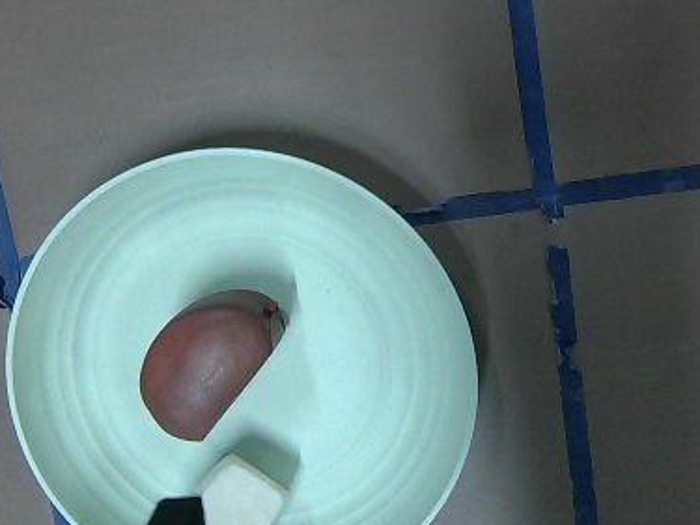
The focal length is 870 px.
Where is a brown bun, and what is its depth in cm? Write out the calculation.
Pixel: (208, 370)
Endpoints: (155, 419), (257, 292)
Size in pixels = √((257 - 155)² + (419 - 292)²) = 163 px
Real size ≈ 6.8 cm
Distance = focal length · real size / size in pixels = 870 · 6.8 / 163 = 36.3 cm
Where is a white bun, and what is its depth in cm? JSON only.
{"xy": [245, 514], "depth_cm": 38.6}
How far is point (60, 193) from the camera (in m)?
0.408
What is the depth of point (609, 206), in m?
0.383
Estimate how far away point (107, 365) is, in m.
0.403
